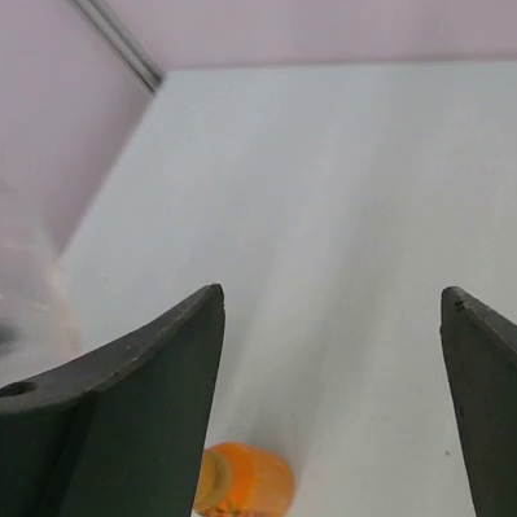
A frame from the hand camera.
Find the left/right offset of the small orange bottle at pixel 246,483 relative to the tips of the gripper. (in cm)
6.6 cm left
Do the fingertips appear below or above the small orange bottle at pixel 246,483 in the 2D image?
above
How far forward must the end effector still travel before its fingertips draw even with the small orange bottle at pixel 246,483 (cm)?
1.7 cm
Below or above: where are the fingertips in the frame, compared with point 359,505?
above
